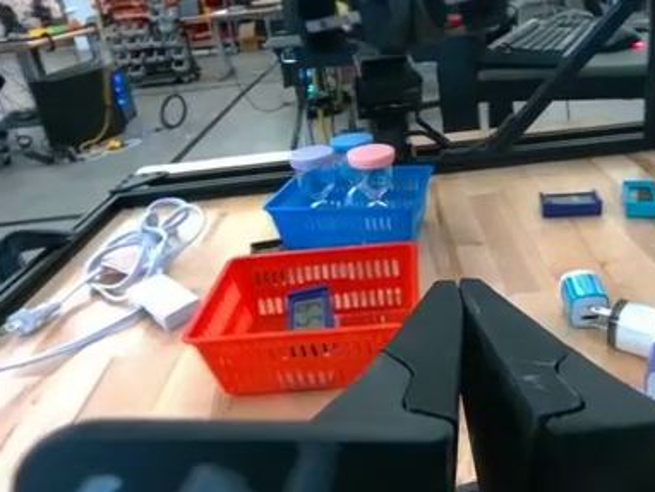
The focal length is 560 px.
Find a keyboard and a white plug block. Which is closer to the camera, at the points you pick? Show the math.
Keyboard: at (537, 42), depth ≈ 105.4 cm
White plug block: at (160, 295), depth ≈ 48.2 cm
Depths: 48.2 < 105.4
Closer to the camera: white plug block
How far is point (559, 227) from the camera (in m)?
0.566
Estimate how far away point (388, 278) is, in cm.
44.6
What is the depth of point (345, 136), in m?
0.579
